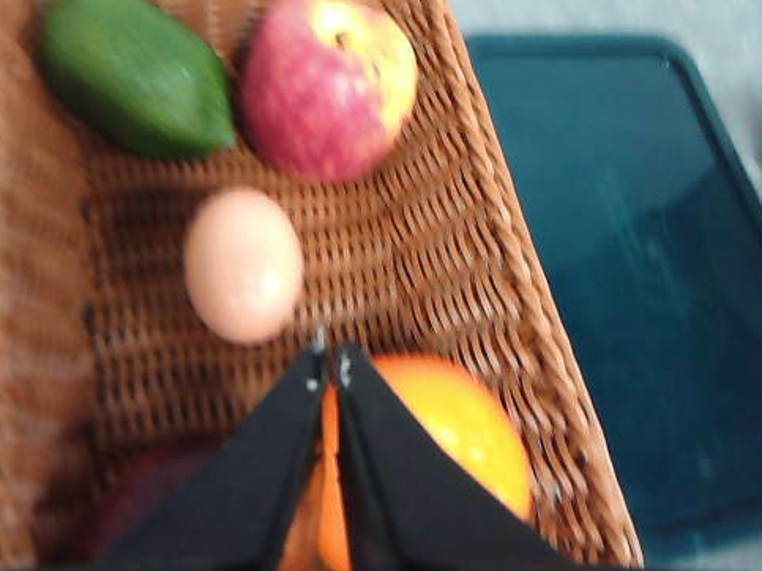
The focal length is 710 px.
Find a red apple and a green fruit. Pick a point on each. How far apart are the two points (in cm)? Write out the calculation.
Red apple: at (328, 71), depth ≈ 26.6 cm
Green fruit: at (125, 67), depth ≈ 26.4 cm
Difference in the image plane ≈ 7.5 cm
Depth difference = 26.6 − 26.4 = 0.2 cm
Straight-line distance = √(difference in the image plane² + depth difference²) = √(7.5² + 0.2²) = 7.5 cm
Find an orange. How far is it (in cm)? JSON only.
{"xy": [455, 407], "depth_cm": 23.2}
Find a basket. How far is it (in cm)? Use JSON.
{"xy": [90, 366], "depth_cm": 26.3}
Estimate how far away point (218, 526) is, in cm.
7.4
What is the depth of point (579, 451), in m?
0.248
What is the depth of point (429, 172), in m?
0.312
